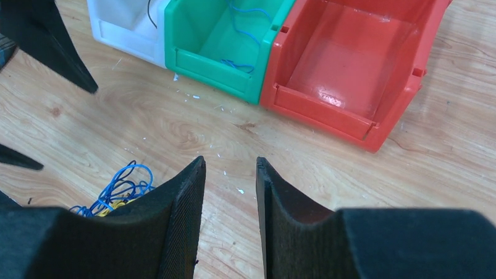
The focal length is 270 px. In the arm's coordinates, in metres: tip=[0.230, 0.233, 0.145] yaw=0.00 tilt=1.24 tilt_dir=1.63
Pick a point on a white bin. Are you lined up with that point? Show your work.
White bin: pixel (116, 33)
Spot straight below the gripper: (259, 194)
Offset right in the picture ≈ -0.167 m
Offset up in the picture ≈ 0.192 m
Picture right, in the arm's axes = (cos(yaw), sin(yaw)) = (cos(0.00), sin(0.00)) = (1.000, 0.000)
Picture up, in the arm's axes = (-sin(yaw), cos(yaw)) = (0.000, 1.000)
Move = offset right * picture right + offset up * picture up = -0.167 * (1.000, 0.000) + 0.192 * (0.000, 1.000) = (-0.167, 0.192) m
Goal = tip + move = (0.230, 0.233) + (-0.167, 0.192) = (0.063, 0.425) m
Length of the move = sqrt((-0.167)^2 + 0.192^2) = 0.254 m
Lined up (within 0.02 m)? 0.254 >= 0.02, so no
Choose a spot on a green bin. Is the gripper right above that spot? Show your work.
Green bin: pixel (207, 48)
Spot straight below the gripper: (259, 194)
Offset right in the picture ≈ -0.062 m
Offset up in the picture ≈ 0.182 m
Picture right, in the arm's axes = (cos(yaw), sin(yaw)) = (cos(0.00), sin(0.00)) = (1.000, 0.000)
Picture up, in the arm's axes = (-sin(yaw), cos(yaw)) = (0.000, 1.000)
Move = offset right * picture right + offset up * picture up = -0.062 * (1.000, 0.000) + 0.182 * (0.000, 1.000) = (-0.062, 0.182) m
Goal = tip + move = (0.230, 0.233) + (-0.062, 0.182) = (0.168, 0.415) m
Length of the move = sqrt((-0.062)^2 + 0.182^2) = 0.192 m
Lined up (within 0.02 m)? 0.192 >= 0.02, so no
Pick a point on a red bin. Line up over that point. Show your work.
Red bin: pixel (353, 45)
Spot straight below the gripper: (259, 194)
Offset right in the picture ≈ 0.113 m
Offset up in the picture ≈ 0.164 m
Picture right, in the arm's axes = (cos(yaw), sin(yaw)) = (cos(0.00), sin(0.00)) = (1.000, 0.000)
Picture up, in the arm's axes = (-sin(yaw), cos(yaw)) = (0.000, 1.000)
Move = offset right * picture right + offset up * picture up = 0.113 * (1.000, 0.000) + 0.164 * (0.000, 1.000) = (0.113, 0.164) m
Goal = tip + move = (0.230, 0.233) + (0.113, 0.164) = (0.343, 0.397) m
Length of the move = sqrt(0.113^2 + 0.164^2) = 0.199 m
Lined up already (within 0.02 m)? 0.199 >= 0.02, so no
